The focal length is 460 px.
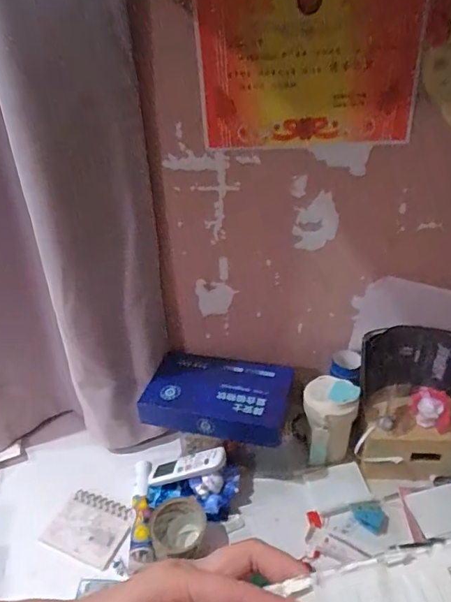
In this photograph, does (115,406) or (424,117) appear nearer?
(424,117)

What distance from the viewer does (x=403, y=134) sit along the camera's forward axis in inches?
25.32

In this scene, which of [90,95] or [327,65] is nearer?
[90,95]

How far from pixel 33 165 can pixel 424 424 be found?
26.94 inches

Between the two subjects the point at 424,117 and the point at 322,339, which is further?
the point at 322,339

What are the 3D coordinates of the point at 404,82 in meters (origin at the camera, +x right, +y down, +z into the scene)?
(0.237, -0.289, 0.612)

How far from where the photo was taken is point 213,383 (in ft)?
2.55

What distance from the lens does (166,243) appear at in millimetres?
730

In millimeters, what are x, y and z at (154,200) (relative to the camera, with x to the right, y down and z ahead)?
(-99, -140, 648)

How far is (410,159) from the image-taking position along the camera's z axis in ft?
2.18

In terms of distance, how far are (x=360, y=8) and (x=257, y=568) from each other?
602mm

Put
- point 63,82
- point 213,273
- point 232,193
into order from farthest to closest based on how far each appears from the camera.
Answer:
point 213,273, point 232,193, point 63,82

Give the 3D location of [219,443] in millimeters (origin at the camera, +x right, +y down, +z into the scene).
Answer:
(-10, 237, 766)

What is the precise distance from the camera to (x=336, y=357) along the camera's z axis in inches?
32.32

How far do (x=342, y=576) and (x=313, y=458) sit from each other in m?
0.54

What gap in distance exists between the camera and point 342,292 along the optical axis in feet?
2.57

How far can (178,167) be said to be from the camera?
0.67 m

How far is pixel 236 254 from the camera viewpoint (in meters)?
0.76

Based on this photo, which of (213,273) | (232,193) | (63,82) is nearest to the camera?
(63,82)

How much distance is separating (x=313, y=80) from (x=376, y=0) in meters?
0.11

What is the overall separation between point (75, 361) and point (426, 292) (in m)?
0.59

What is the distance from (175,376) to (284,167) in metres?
0.39

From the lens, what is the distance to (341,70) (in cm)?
60.4
